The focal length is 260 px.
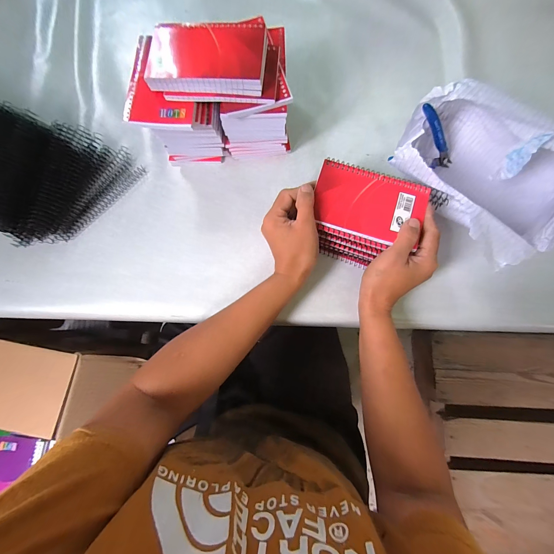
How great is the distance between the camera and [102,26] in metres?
0.439

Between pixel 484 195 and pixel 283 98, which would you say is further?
pixel 484 195

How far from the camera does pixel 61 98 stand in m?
0.427

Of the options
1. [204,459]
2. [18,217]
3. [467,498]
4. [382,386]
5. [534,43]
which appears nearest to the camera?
[204,459]

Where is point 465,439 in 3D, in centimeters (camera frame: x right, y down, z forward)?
(64.9, 55.9, 89.5)

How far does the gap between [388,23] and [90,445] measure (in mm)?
704

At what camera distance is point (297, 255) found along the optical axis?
29.9cm

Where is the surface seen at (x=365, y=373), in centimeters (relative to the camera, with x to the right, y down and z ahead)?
(10.4, 11.2, 30.4)

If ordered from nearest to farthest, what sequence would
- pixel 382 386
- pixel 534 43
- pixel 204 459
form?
pixel 204 459
pixel 382 386
pixel 534 43

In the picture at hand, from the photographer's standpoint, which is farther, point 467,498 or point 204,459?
point 467,498

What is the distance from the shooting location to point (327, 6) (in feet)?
1.544

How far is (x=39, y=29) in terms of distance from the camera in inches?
18.46

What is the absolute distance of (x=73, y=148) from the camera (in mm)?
388

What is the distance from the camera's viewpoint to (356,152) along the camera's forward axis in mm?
402

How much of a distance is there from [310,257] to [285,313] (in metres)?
0.094

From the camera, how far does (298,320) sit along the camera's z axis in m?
0.352

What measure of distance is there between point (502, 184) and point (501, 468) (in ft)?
3.314

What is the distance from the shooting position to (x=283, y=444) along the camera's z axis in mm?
311

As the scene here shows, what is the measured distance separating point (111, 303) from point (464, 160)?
1.792 feet

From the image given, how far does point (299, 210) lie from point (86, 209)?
0.326 m

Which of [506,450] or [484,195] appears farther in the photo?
[506,450]

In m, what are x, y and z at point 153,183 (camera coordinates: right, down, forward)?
(-0.187, -0.142, 0.396)

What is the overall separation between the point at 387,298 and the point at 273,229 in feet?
0.501
